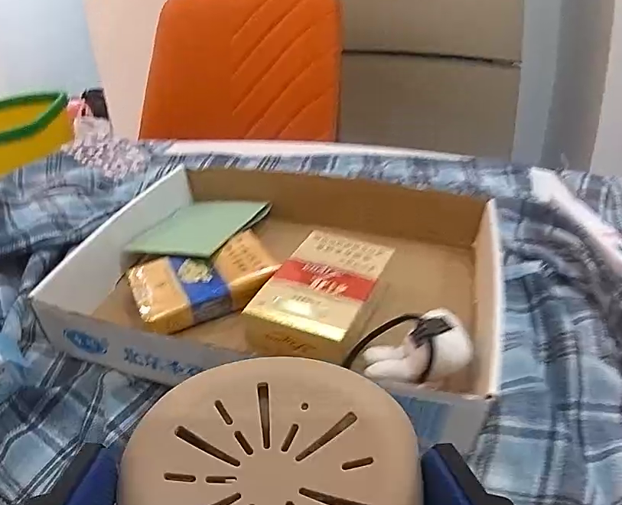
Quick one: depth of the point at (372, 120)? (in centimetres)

about 109.5 centimetres

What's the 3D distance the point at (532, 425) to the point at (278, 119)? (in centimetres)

about 55.5 centimetres

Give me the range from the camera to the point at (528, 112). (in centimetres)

about 148.1 centimetres

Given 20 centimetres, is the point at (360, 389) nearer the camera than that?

yes

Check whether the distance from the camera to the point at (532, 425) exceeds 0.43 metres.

no

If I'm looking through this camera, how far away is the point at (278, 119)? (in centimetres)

about 65.5 centimetres

